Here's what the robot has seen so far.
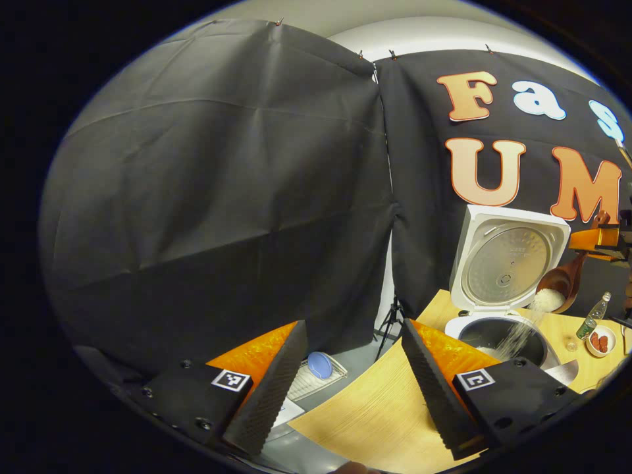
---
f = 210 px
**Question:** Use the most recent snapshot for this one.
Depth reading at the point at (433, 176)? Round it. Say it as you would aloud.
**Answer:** Eighty centimetres.

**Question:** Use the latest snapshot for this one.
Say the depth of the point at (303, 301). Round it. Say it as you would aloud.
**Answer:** Seventy centimetres.

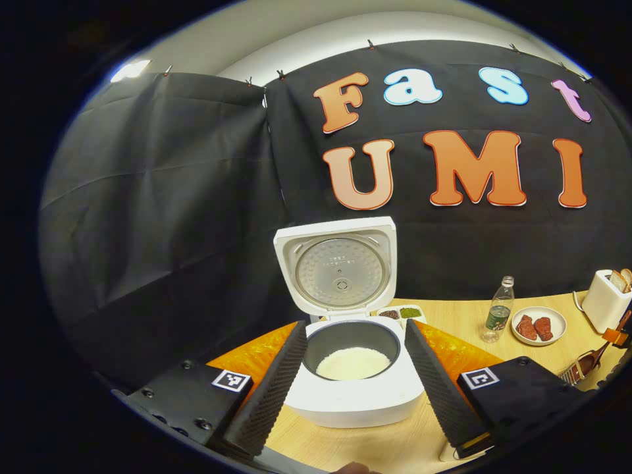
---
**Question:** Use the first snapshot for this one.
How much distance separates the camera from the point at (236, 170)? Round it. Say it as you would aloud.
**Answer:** Forty-five centimetres.

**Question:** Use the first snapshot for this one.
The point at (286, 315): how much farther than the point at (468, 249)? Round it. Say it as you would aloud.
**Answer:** Thirty-seven centimetres.

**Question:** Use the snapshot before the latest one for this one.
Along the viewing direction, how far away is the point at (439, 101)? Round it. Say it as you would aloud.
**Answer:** Sixty-three centimetres.

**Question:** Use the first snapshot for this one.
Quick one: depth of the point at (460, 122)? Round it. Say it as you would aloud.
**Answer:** Fifty-nine centimetres.

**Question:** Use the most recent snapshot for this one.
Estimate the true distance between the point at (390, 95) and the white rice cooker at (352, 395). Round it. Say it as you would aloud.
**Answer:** Ninety-nine centimetres.

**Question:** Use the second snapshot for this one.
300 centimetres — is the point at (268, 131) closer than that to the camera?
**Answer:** Yep.

